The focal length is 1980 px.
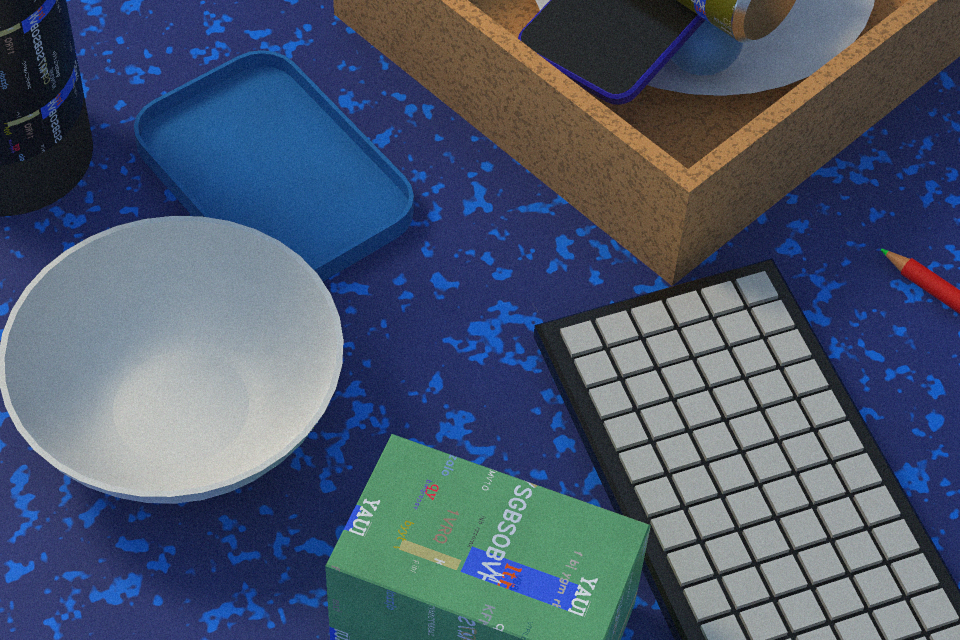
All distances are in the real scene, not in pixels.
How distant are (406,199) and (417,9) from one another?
101 mm

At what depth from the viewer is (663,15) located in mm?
1044

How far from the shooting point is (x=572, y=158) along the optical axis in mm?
1014

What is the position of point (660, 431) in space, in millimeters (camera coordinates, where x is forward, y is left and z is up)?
(940, -86, -53)

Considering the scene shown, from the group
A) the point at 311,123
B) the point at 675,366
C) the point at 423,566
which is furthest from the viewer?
the point at 311,123

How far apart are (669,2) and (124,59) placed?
300mm

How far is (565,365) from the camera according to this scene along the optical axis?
0.964 metres

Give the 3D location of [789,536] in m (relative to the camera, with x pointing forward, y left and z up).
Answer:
(0.910, -0.142, -0.099)

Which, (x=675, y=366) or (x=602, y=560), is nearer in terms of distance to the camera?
(x=602, y=560)

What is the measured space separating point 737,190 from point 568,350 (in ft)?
0.395

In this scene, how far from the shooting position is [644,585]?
91.1 cm

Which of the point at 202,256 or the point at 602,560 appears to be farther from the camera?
the point at 202,256

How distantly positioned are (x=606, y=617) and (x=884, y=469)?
0.188 meters

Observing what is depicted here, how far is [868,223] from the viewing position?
3.414 feet

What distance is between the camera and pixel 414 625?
84.2cm

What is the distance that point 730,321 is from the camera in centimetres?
97.9

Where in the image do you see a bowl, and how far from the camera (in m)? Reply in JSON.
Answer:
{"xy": [171, 358], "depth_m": 0.972}

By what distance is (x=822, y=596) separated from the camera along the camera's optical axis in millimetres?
891
